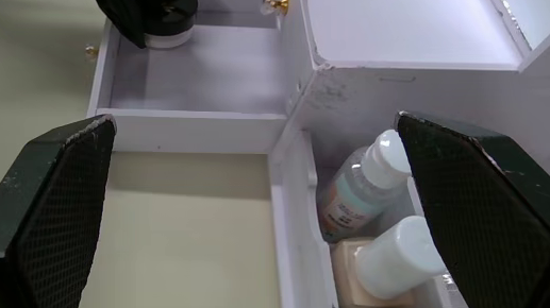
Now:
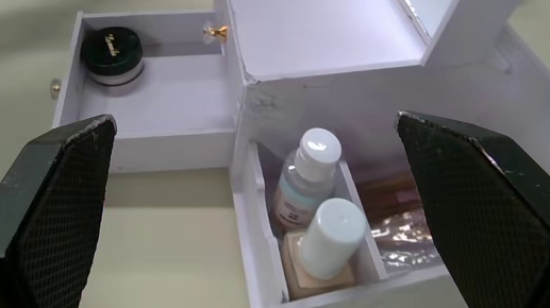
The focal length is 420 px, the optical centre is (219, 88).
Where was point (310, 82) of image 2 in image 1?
[388, 75]
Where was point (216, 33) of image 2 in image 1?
[277, 4]
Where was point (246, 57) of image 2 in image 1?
[317, 38]
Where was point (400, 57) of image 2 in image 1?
[491, 59]
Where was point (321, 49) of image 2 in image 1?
[402, 38]
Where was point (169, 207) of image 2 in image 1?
[201, 188]
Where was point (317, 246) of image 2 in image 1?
[387, 267]
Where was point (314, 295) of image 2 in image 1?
out of view
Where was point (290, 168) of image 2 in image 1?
[354, 168]
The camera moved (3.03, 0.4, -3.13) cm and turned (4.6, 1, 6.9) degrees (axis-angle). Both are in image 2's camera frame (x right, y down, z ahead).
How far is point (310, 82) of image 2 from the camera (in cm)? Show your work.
Match in image 1: (388, 75)
Lens distortion: small
Without the rotation = (388, 75) rotated by (-4.6, -1, -6.9) degrees = (379, 89)
Disparity in x = 379 - 310 = 69 px
Pixels from centre = 379 - 219 = 160 px
Depth = (focal length · move right - pixels from centre · move ahead) / disparity = (420 · 3.03 - 160 · (-3.13)) / 69 = (1272.6 - (-500.8)) / 69 = 1773.4 / 69 = 25.7 cm
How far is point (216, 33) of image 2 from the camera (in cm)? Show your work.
Match in image 1: (277, 4)
Lens distortion: small
Without the rotation = (277, 4) rotated by (-4.6, -1, -6.9) degrees = (261, 33)
Disparity in x = 261 - 216 = 45 px
Pixels from centre = 261 - 219 = 42 px
Depth = (focal length · move right - pixels from centre · move ahead) / disparity = (420 · 3.03 - 42 · (-3.13)) / 45 = (1272.6 - (-131.46)) / 45 = 1404.06 / 45 = 31.2 cm
